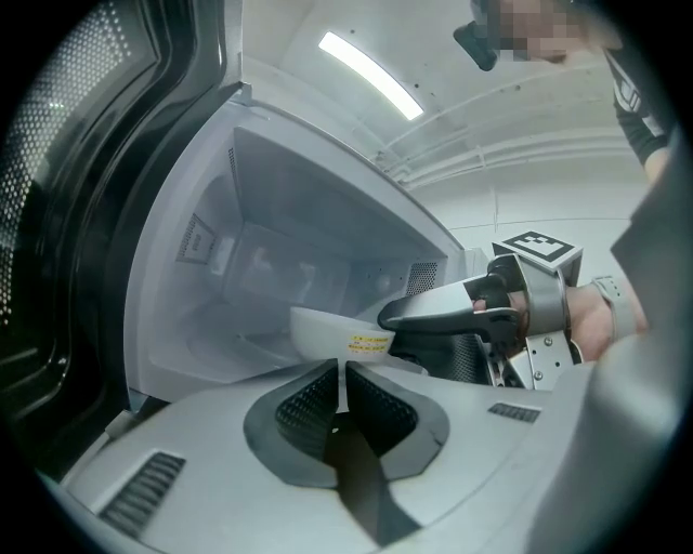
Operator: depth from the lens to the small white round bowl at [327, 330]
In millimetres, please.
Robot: 116 mm.
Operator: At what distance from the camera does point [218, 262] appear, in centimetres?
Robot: 25.3 cm.
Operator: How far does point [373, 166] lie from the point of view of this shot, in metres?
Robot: 0.135 m.
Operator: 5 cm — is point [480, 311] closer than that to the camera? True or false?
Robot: False.
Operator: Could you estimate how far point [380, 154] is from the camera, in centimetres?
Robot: 223.6 cm.
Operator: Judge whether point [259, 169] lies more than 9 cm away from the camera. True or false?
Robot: True.
